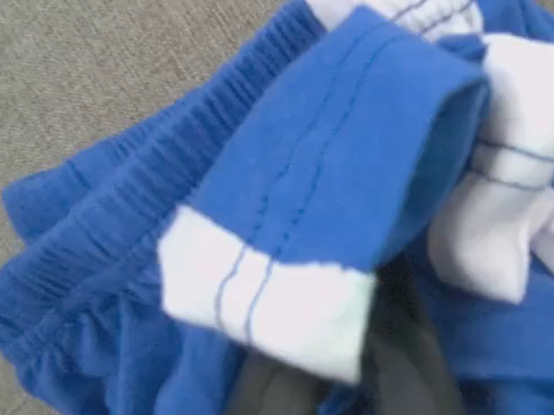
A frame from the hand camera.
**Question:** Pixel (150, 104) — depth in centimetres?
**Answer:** 14.6cm or so.

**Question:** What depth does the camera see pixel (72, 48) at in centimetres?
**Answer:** Depth: 15.2cm.

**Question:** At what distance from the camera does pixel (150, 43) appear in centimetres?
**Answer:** I'd say 14.5cm.

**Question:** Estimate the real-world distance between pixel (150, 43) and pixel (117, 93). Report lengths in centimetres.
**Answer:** Around 1.6cm, point to point.

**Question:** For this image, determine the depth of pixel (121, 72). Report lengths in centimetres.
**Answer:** Roughly 14.8cm.

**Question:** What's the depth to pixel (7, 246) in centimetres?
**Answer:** Estimated at 16.6cm.

